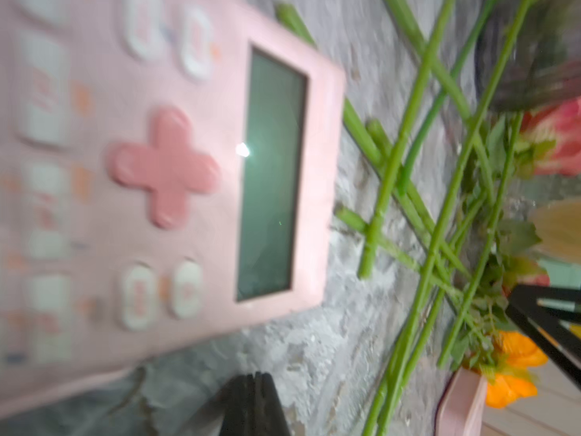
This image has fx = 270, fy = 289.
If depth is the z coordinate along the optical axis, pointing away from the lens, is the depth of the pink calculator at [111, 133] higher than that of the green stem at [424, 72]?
No.

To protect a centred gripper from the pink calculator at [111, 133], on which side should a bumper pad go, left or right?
Left.

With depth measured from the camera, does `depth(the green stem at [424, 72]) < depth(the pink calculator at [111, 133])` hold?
No.

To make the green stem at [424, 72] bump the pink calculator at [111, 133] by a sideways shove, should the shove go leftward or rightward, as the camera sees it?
Leftward.

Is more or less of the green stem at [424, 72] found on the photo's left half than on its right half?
Less.

